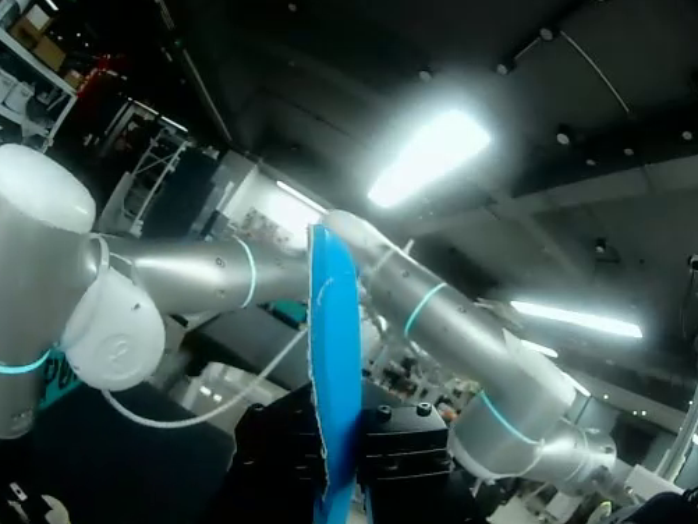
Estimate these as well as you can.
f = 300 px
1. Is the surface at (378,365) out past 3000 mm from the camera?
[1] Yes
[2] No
[1] Yes
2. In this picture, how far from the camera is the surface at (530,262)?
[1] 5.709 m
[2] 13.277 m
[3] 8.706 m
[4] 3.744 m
[4] 3.744 m
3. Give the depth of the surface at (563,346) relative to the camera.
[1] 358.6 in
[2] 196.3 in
[2] 196.3 in
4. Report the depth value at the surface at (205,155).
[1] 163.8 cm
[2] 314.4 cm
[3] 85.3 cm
[1] 163.8 cm
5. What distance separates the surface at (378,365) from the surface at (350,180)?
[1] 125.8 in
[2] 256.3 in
[1] 125.8 in
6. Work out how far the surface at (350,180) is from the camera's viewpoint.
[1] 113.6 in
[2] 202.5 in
[2] 202.5 in
